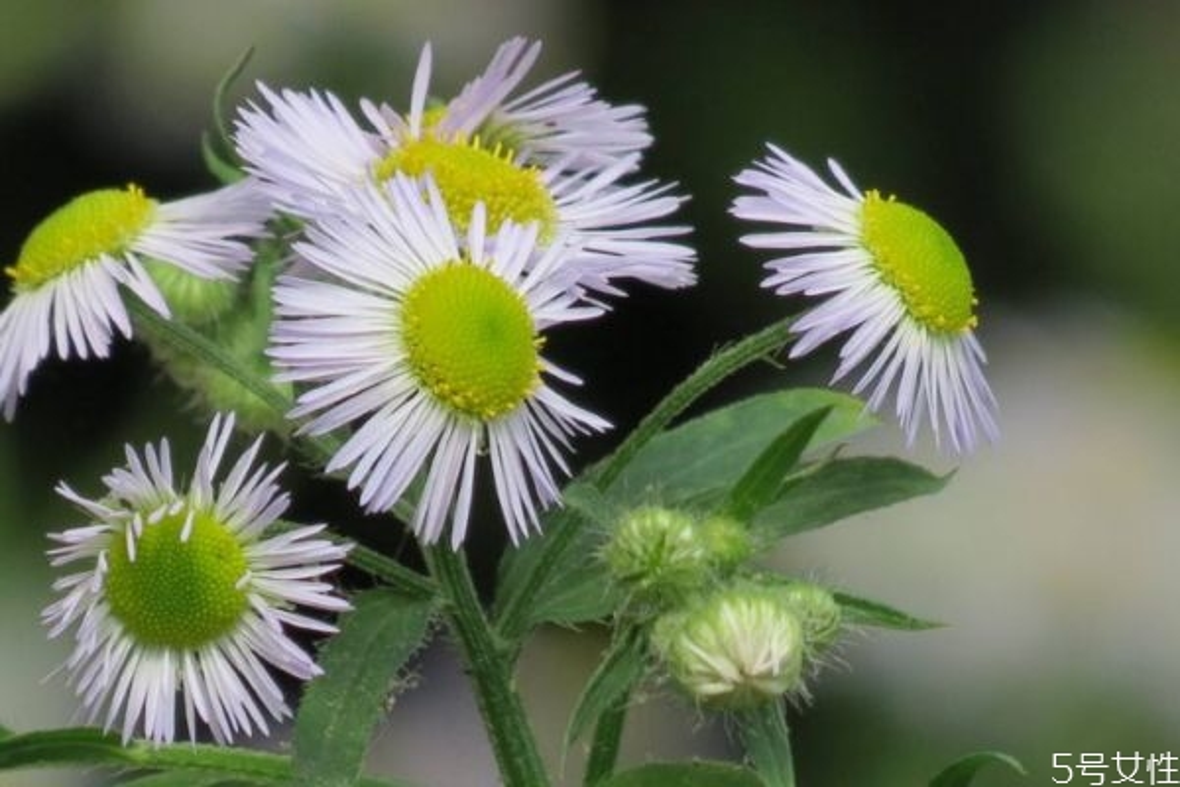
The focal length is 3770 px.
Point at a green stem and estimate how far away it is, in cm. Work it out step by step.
Location: (622, 457)
Opposite edges: (496, 630), (783, 319)
Size in pixels = sqrt((783 - 496)^2 + (630 - 319)^2) = 423 px
True size: about 1.9 cm
Distance = focal length * true size / size in pixels = 3770 * 1.9 / 423 = 16.9 cm
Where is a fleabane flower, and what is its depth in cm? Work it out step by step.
Location: (478, 168)
Opposite edges: (238, 117), (687, 231)
Size in pixels = sqrt((687 - 238)^2 + (231 - 117)^2) = 463 px
True size: about 2.2 cm
Distance = focal length * true size / size in pixels = 3770 * 2.2 / 463 = 17.9 cm
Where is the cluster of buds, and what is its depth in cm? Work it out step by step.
Location: (718, 608)
Opposite edges: (616, 526), (805, 677)
Size in pixels = sqrt((805 - 616)^2 + (677 - 526)^2) = 242 px
True size: about 1.1 cm
Distance = focal length * true size / size in pixels = 3770 * 1.1 / 242 = 17.1 cm
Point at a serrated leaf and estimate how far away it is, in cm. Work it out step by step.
Location: (728, 445)
Opposite edges: (608, 492), (854, 398)
Size in pixels = sqrt((854 - 608)^2 + (492 - 398)^2) = 263 px
True size: about 1.3 cm
Distance = focal length * true size / size in pixels = 3770 * 1.3 / 263 = 18.6 cm
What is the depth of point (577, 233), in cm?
17.8
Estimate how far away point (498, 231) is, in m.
0.17
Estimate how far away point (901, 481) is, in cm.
17.8
